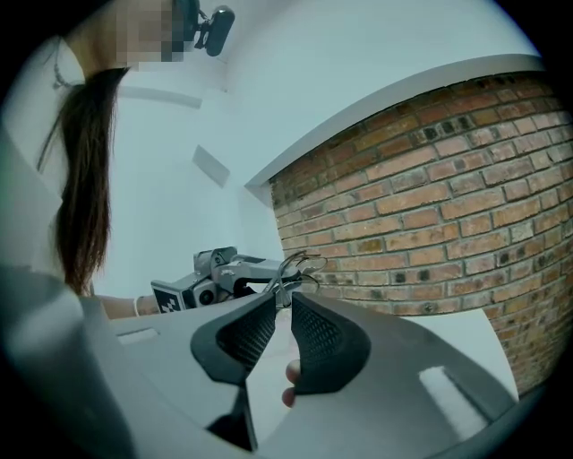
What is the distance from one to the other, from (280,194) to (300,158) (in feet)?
0.674

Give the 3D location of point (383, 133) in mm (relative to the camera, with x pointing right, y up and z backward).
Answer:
(316, 313, -336)

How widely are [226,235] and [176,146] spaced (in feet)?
1.784

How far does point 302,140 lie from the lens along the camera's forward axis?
0.398 metres

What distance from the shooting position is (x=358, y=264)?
0.445 meters

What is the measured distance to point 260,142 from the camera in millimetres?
510

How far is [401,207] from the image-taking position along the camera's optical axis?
338 millimetres

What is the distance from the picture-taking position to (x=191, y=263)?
48.9 cm

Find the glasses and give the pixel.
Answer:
(299, 264)

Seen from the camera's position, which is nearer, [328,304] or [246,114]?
[328,304]

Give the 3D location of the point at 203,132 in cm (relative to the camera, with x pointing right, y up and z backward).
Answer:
(-48.3, 54.7, -60.2)

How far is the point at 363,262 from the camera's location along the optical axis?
0.431 metres

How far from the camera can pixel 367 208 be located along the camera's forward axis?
0.413 metres

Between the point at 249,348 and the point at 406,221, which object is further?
the point at 406,221

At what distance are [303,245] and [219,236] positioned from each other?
38.4cm

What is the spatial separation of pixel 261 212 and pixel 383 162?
0.573 m

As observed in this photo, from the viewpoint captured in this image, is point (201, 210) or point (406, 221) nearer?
point (406, 221)

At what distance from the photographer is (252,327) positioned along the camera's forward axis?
72mm
